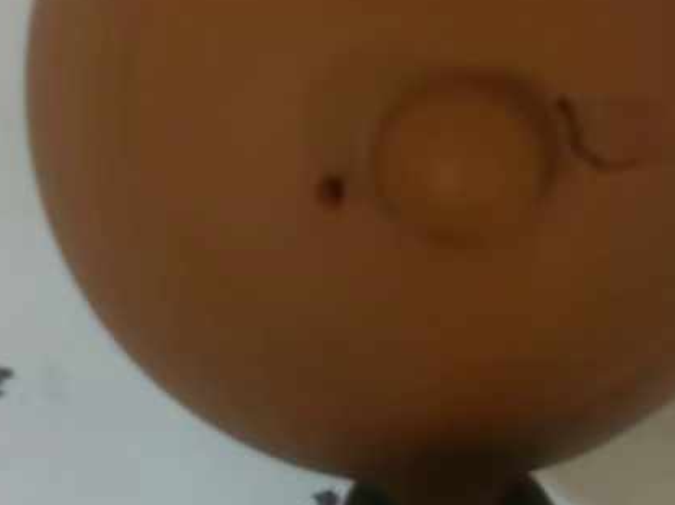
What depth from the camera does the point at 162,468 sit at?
0.241 metres

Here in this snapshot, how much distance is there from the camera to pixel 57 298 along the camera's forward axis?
0.249 meters

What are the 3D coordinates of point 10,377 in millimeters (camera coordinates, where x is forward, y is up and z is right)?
(248, -31, -80)

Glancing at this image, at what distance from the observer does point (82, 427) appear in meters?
0.244

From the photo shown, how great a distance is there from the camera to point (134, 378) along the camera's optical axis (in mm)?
244

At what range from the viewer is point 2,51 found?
0.846 feet

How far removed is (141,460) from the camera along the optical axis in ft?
0.793

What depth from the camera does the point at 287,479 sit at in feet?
0.778

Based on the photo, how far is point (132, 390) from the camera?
244 mm

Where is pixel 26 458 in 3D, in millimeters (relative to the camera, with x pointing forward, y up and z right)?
(245, -50, -75)

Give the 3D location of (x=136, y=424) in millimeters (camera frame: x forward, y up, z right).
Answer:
(243, -42, -49)

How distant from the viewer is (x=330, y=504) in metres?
0.235

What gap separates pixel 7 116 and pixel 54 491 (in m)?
0.094
